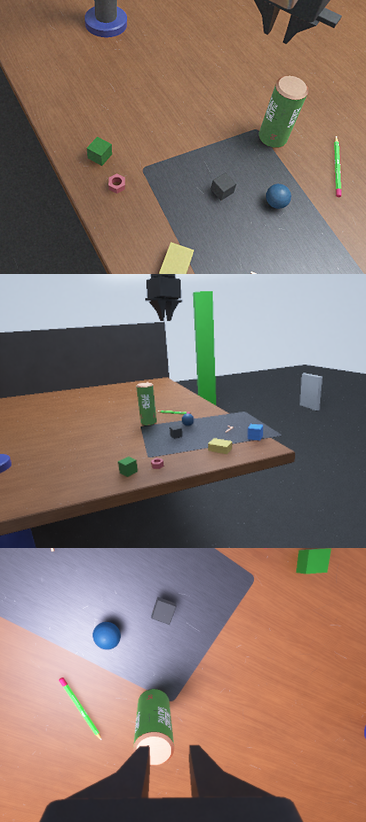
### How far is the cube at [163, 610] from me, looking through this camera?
39.3 cm

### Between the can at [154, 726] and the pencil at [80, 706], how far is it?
16.9 cm

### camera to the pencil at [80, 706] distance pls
46.4 cm

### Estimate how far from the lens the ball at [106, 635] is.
38.8 cm

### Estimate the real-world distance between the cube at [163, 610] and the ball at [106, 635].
8.6 cm

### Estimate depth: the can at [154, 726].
36.5 cm

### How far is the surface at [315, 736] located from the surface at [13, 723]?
54.6 cm

